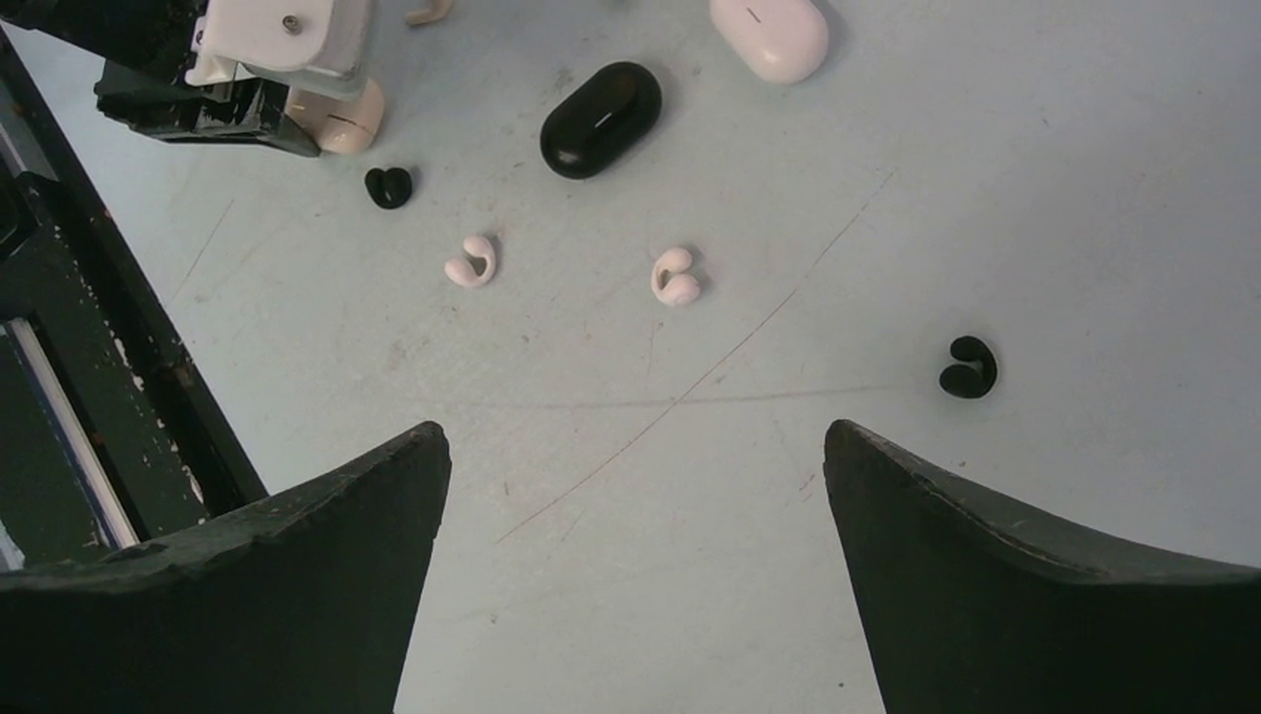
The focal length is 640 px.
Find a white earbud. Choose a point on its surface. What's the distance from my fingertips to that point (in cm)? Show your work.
Where the fingertips would meet: pixel (632, 435), depth: about 14.9 cm
White earbud: pixel (675, 289), depth: about 30.1 cm
Ahead = object depth - fingertip depth = 30.1 - 14.9 = 15.2 cm
Right of the fingertips: about 1.9 cm
Down from the fingertips: about -5.0 cm
Total distance = sqrt(ahead^2 + right^2 + down^2) = sqrt(15.2^2 + 1.9^2 + (-5.0)^2) = 16.1 cm
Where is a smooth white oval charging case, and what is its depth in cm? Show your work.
Position in the image: (772, 30)
Edges: (727, 42), (827, 42)
Size in pixels = 827 - 727 = 100 px
True size: about 4.6 cm
Depth = focal length * true size / size in pixels = 640 * 4.6 / 100 = 29.4 cm
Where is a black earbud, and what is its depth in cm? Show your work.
Position in the image: (970, 378)
Edges: (961, 398), (981, 341)
Size in pixels = sqrt((981 - 961)^2 + (398 - 341)^2) = 60 px
True size: about 2.7 cm
Depth = focal length * true size / size in pixels = 640 * 2.7 / 60 = 28.8 cm
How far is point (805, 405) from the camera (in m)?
0.294
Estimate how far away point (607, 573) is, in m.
0.303
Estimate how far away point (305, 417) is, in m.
0.348
